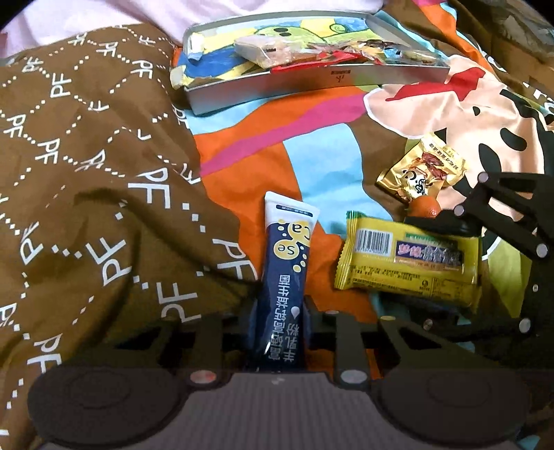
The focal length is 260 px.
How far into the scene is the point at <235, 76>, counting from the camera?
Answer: about 27.0 cm
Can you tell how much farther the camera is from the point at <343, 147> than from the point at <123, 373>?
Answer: about 15.0 cm
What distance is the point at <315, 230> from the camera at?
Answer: about 20.0 cm
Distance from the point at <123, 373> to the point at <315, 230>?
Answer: about 16.9 cm
